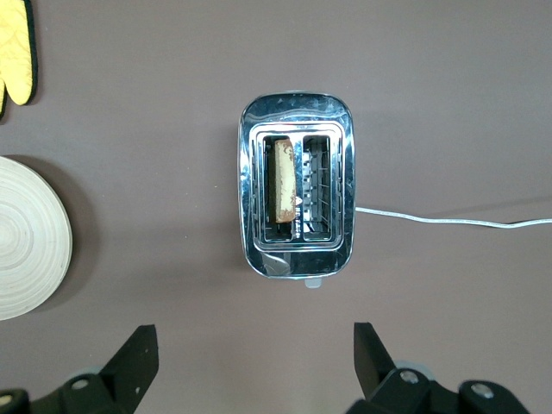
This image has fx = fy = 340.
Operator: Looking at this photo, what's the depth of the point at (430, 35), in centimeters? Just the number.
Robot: 59
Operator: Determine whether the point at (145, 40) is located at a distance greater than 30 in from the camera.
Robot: no
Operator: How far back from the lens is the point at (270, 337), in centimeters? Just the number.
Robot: 65
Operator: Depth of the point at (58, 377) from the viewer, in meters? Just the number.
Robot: 0.66
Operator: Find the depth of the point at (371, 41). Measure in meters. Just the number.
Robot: 0.59
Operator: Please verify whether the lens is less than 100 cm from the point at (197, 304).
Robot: yes
